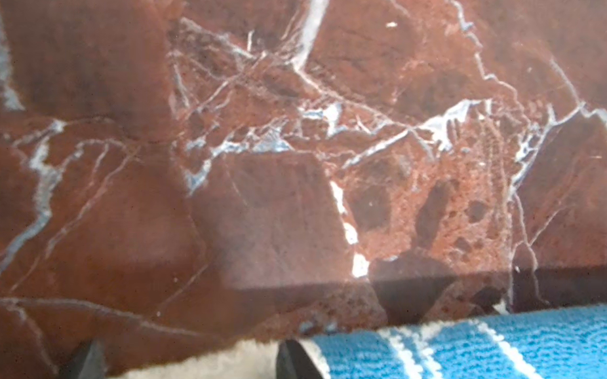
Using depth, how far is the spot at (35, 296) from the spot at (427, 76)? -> Approx. 11.6 centimetres.
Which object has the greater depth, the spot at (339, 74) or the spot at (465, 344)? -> The spot at (465, 344).
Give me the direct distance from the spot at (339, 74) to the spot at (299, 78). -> Approx. 1.2 centimetres.
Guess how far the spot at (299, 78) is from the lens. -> Approx. 11.2 centimetres.
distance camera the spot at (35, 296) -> Approx. 8.6 centimetres.
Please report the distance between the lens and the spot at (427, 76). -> Approx. 13.6 centimetres.
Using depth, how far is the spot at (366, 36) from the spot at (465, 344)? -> Approx. 8.1 centimetres.
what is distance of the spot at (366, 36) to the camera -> Approx. 12.2 centimetres.
